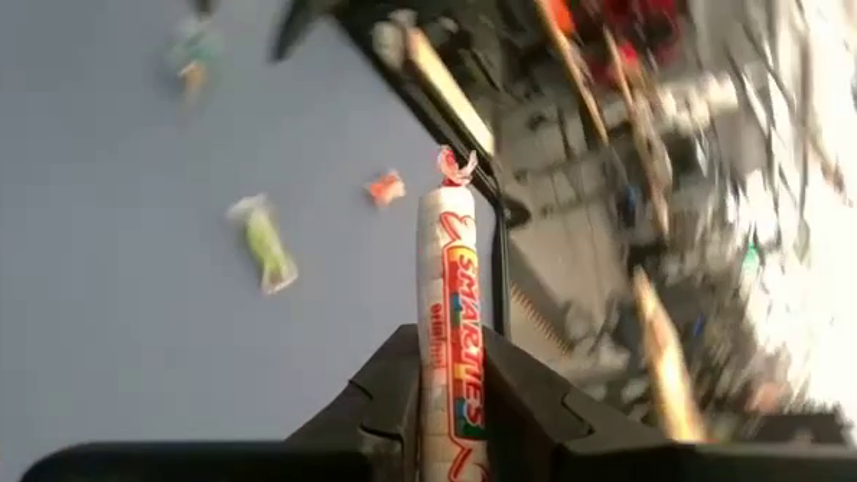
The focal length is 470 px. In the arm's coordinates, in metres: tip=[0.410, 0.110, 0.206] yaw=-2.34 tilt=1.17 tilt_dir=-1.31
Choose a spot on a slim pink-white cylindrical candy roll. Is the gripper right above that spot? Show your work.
Slim pink-white cylindrical candy roll: at (455, 461)
Where the gripper would land: (83, 443)
Offset right in the picture ≈ -0.016 m, ignoring height (the point only appears right of the landing spot because of the viewpoint)
Offset up in the picture ≈ -0.029 m
Picture right, in the arm's axes = (cos(yaw), sin(yaw)) = (cos(-2.34), sin(-2.34)) = (-0.696, -0.718)
Picture up, in the arm's axes = (-sin(yaw), cos(yaw)) = (0.718, -0.696)
Move = offset right × picture right + offset up × picture up = -0.016 × (-0.696, -0.718) + (-0.029) × (0.718, -0.696) = (-0.010, 0.032) m
Goal = tip + move = (0.410, 0.110) + (-0.010, 0.032) = (0.400, 0.142) m
Distance to move = √((-0.010)² + 0.032²) = 0.034 m
Lined up (within 0.02 m)? 0.034 ≥ 0.02, so no
